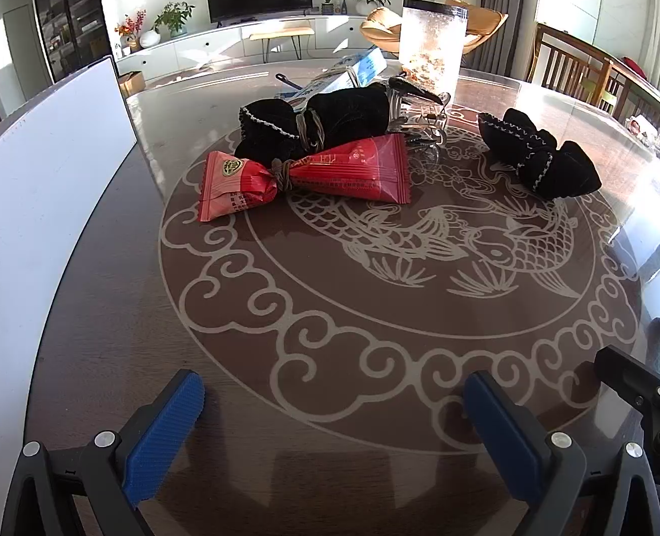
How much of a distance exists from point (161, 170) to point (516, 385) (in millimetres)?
283

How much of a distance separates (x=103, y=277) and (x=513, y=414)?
0.214m

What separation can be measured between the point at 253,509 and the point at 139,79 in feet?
10.281

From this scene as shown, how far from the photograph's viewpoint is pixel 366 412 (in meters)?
0.110

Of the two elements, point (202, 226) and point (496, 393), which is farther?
point (202, 226)

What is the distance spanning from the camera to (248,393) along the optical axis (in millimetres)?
115

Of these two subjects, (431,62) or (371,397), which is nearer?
(371,397)

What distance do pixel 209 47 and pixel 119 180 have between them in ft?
9.148

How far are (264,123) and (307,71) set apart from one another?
0.282 metres

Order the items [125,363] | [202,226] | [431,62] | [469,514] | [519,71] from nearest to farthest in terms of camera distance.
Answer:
1. [469,514]
2. [125,363]
3. [202,226]
4. [431,62]
5. [519,71]

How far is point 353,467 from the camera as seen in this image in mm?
96

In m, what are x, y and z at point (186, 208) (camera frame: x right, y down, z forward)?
(-0.095, -0.040, 0.187)

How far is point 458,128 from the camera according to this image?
0.864 ft

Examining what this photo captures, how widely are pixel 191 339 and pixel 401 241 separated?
118mm

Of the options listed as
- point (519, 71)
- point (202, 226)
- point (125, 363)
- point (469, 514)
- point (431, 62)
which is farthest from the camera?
point (519, 71)

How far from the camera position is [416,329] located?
0.132 meters

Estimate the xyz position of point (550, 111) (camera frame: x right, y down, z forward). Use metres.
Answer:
(0.353, -0.260, 0.357)

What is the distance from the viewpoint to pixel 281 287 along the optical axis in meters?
0.147

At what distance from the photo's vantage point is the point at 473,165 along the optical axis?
0.725ft

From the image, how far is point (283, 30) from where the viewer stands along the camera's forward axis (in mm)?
2021

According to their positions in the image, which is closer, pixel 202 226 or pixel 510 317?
pixel 510 317

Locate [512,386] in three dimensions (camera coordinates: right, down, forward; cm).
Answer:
(8.2, 5.2, 11.3)

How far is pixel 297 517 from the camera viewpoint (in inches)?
3.30
